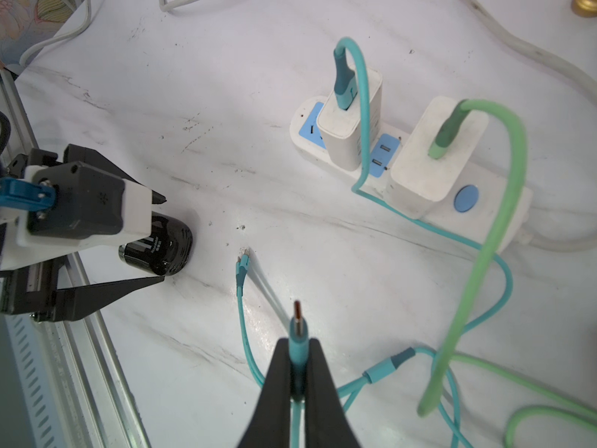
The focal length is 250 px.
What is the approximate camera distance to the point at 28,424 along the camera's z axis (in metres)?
0.295

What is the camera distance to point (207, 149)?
0.285 metres

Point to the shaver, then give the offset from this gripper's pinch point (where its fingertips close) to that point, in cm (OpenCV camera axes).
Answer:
[164, 248], offset (-13.0, -2.5, 14.5)

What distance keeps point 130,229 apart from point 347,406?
19.8 cm

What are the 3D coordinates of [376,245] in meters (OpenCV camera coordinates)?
(0.067, 0.016, 0.217)

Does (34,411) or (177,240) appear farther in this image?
(34,411)

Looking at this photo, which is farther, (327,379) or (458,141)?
(458,141)

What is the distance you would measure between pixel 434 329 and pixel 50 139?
0.550 m

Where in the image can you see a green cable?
(481, 263)

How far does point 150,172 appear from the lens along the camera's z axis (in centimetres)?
30.4

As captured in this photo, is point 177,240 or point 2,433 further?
point 2,433

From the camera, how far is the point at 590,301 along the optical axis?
17.3 cm

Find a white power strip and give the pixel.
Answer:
[490, 210]

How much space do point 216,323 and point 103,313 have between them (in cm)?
15.0

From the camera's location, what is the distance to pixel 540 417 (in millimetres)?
172

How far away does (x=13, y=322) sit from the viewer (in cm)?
32.9

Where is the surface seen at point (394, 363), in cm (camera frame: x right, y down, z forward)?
(7.2, 9.7, 19.1)

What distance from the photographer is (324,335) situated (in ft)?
0.716

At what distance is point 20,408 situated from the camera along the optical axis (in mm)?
303

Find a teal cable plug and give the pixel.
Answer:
[297,329]

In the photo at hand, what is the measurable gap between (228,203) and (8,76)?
53.2 centimetres
